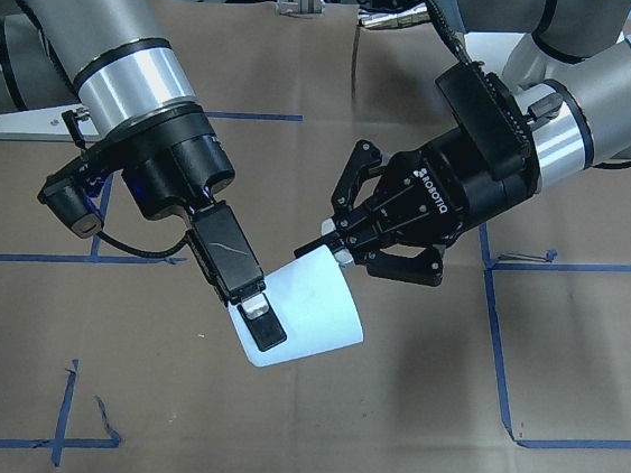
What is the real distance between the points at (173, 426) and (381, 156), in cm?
41.2
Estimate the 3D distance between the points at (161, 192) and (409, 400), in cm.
43.3
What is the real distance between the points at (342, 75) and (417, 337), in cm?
44.1
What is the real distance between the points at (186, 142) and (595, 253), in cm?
62.1
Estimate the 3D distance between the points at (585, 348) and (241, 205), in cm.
46.5
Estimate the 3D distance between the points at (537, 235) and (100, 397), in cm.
57.2
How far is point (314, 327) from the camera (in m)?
0.568
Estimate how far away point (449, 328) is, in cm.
93.5
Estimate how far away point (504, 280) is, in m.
0.977
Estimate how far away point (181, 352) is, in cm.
90.2
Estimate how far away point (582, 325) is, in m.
0.945
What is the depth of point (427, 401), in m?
0.889
